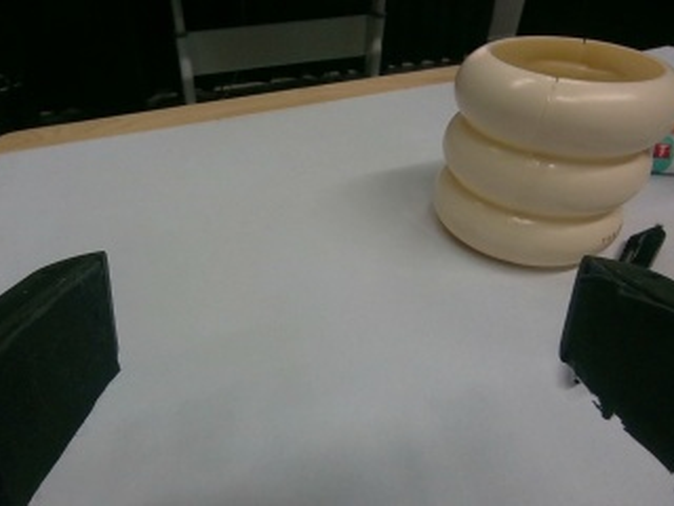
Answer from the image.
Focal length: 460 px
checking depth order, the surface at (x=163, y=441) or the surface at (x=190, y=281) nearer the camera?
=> the surface at (x=163, y=441)
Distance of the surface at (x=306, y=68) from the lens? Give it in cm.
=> 209 cm
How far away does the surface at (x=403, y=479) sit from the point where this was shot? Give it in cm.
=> 17 cm
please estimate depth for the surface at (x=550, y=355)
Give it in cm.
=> 21 cm
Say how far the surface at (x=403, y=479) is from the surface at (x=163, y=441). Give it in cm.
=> 9 cm
